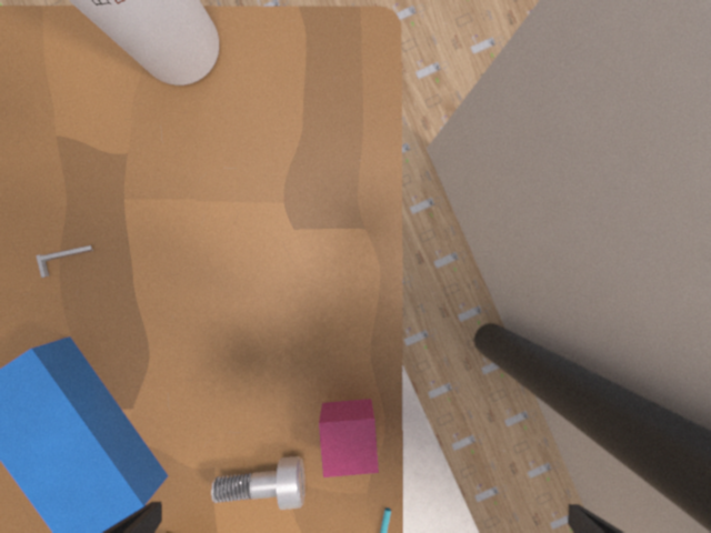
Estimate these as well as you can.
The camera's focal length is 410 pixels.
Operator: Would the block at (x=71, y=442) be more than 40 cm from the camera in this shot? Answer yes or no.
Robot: No
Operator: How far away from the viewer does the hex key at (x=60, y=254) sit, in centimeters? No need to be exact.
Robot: 27 cm
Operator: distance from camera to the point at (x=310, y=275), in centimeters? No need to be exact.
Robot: 28 cm
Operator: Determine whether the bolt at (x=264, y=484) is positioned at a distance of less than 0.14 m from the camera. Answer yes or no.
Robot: No
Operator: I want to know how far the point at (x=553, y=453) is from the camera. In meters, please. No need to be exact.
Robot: 1.12 m
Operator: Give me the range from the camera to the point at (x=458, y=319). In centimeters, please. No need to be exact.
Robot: 110 cm
